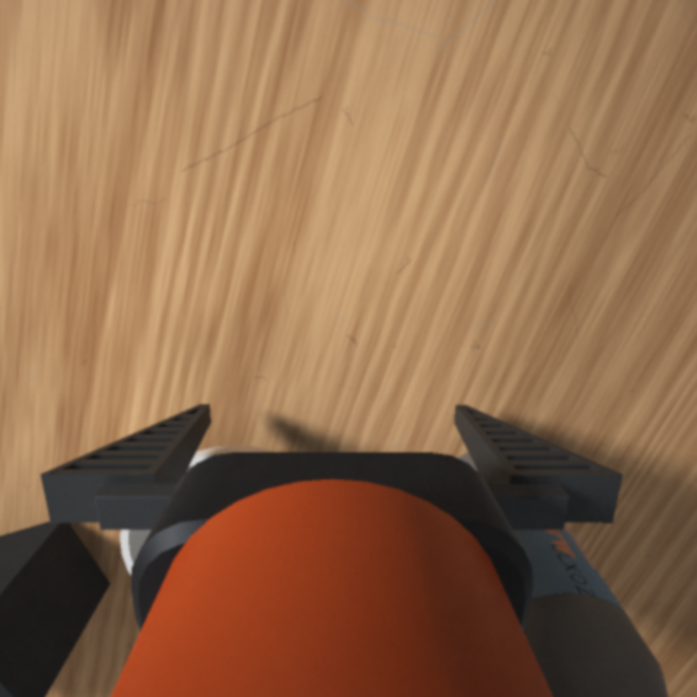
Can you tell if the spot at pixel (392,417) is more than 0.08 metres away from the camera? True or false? true
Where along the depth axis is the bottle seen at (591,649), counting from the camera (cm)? 10.8
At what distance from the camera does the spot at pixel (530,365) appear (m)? 0.172
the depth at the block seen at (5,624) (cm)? 15.5
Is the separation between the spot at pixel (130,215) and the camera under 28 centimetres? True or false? true
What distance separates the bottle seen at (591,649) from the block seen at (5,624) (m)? 0.192
